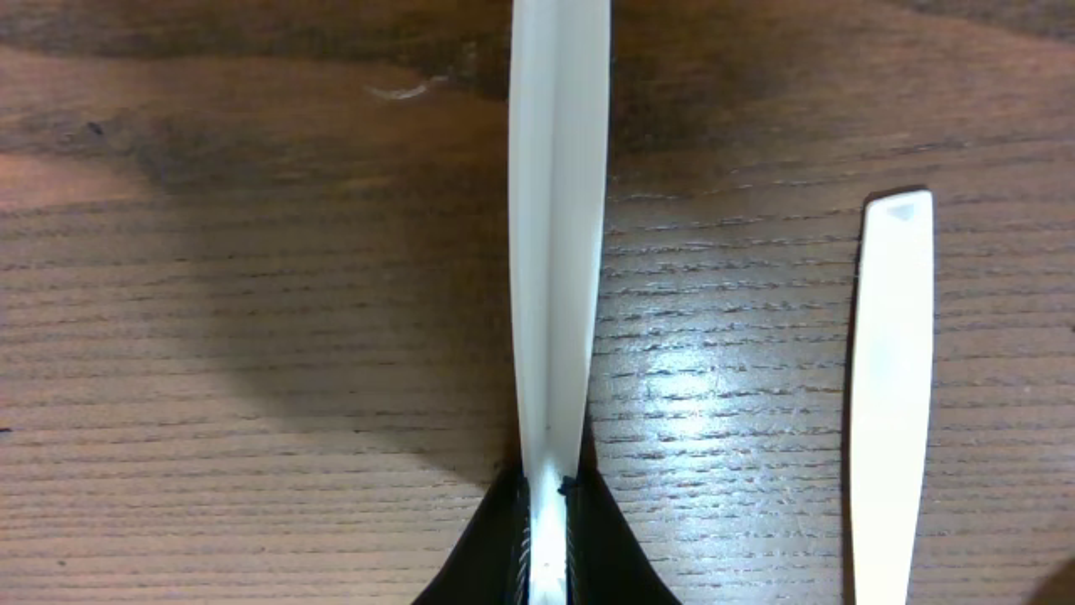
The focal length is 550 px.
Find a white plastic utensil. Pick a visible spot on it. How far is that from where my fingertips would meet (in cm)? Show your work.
Where the fingertips would meet: pixel (535, 496), depth ≈ 9.5 cm
White plastic utensil: pixel (894, 318), depth ≈ 7.8 cm
Ahead = object depth − fingertip depth = 7.8 − 9.5 = -1.7 cm
Right of the fingertips ≈ 5.2 cm
Down from the fingertips ≈ -3.2 cm
Total distance = √(ahead² + right² + down²) = √((-1.7)² + 5.2² + (-3.2)²) = 6.3 cm
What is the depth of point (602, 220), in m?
0.072
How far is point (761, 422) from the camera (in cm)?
8.9
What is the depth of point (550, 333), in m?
0.080
